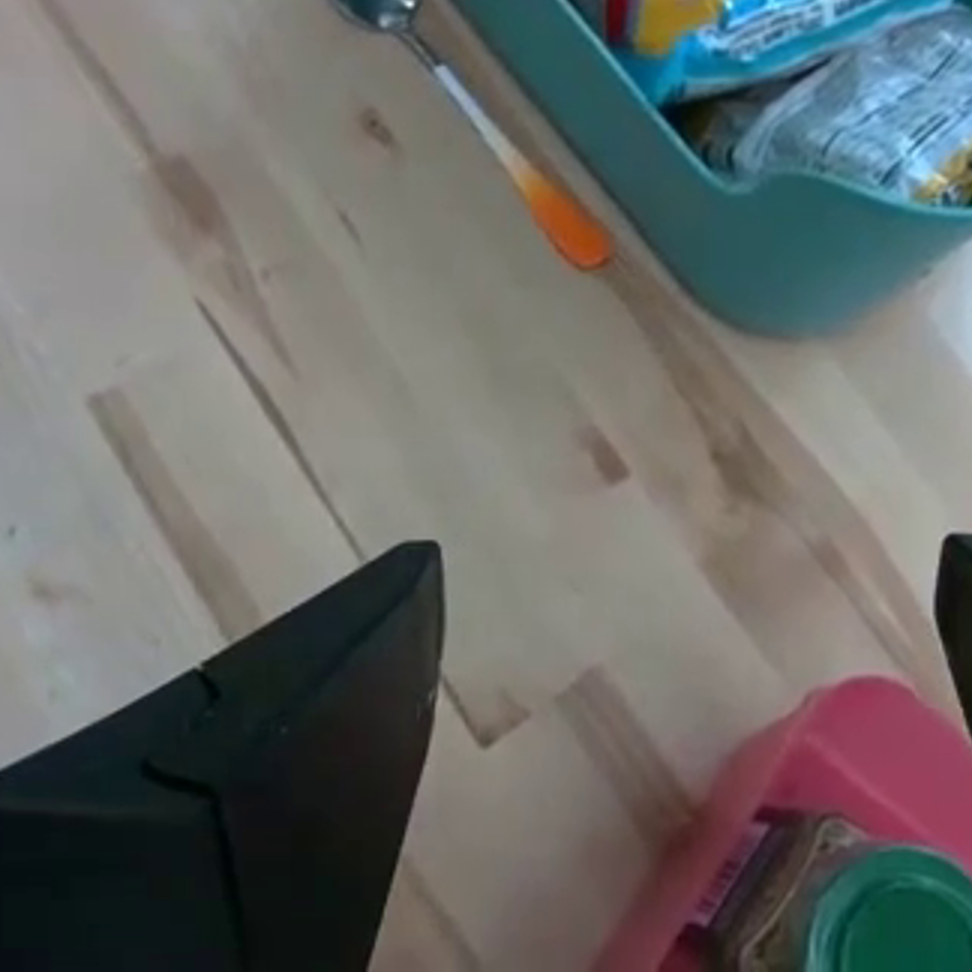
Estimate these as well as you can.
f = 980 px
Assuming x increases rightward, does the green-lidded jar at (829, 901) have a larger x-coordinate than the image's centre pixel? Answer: Yes
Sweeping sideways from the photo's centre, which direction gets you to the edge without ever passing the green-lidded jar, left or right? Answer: Left
